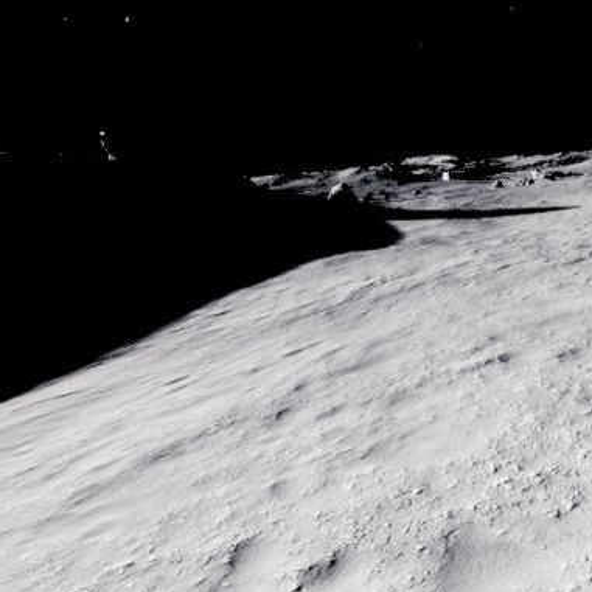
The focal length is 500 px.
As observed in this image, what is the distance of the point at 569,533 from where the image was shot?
4.21m

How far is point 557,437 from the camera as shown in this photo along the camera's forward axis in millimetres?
5796

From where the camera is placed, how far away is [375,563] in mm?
4547

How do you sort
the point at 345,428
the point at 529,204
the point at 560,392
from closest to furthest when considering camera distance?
the point at 560,392 → the point at 345,428 → the point at 529,204

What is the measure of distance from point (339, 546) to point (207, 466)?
139 inches

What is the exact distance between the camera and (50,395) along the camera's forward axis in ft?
53.0

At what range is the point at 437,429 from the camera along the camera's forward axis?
694cm

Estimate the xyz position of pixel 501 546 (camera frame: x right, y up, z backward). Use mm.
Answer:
(1740, -2102, -4302)

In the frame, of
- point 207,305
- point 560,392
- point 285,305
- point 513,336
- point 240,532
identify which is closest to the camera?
point 240,532

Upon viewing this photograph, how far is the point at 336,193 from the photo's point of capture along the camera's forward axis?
245 ft

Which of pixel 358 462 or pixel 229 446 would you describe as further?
pixel 229 446

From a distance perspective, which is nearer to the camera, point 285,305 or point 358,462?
point 358,462

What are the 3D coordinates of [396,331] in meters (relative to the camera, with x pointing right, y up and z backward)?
(2.66, -0.91, -13.03)

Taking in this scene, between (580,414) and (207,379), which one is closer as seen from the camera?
(580,414)

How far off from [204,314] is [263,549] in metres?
18.8

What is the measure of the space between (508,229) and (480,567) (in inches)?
1416

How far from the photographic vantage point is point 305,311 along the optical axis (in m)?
19.4

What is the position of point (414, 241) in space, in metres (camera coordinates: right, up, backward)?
(9.14, 4.24, -37.81)

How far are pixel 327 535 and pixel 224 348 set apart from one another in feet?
39.1

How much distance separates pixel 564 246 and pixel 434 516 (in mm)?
19257

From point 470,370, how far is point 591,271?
8112mm

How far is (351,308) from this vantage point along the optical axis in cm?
1781

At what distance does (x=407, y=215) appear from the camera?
54.9 meters
